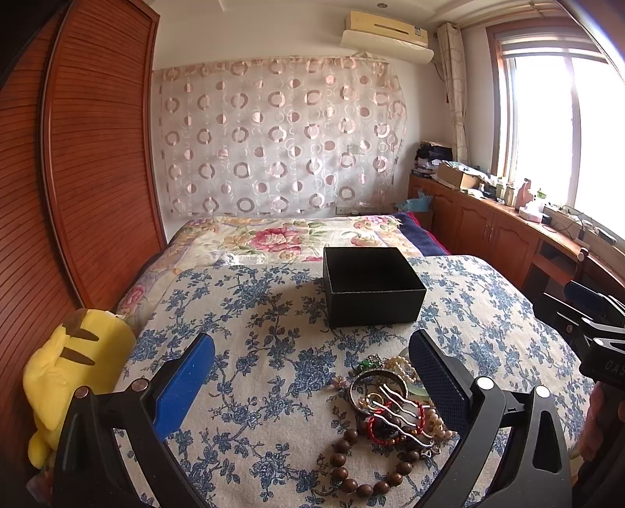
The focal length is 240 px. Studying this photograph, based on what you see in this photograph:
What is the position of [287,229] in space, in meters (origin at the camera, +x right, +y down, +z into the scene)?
(-0.139, -0.208, 1.361)

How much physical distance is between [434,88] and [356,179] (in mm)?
1358

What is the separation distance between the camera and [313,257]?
3.588ft

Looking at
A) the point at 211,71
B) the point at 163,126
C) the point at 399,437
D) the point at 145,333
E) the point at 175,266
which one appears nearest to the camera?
the point at 399,437

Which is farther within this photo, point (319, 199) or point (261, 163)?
point (319, 199)

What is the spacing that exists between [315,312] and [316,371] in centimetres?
10.4

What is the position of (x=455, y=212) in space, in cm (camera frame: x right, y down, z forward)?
(110.7, -41.3, 158.5)

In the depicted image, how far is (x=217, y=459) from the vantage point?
0.496 ft

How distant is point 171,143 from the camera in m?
1.683

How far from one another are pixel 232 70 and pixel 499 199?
241.9 centimetres

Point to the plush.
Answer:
[74,375]

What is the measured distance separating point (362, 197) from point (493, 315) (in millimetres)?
2023

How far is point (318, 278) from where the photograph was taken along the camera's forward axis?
417mm

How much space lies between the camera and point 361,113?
1806mm

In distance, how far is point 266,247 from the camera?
1.179 m

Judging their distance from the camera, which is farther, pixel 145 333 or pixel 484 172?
pixel 484 172

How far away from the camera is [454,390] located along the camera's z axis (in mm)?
63

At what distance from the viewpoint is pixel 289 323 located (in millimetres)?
319
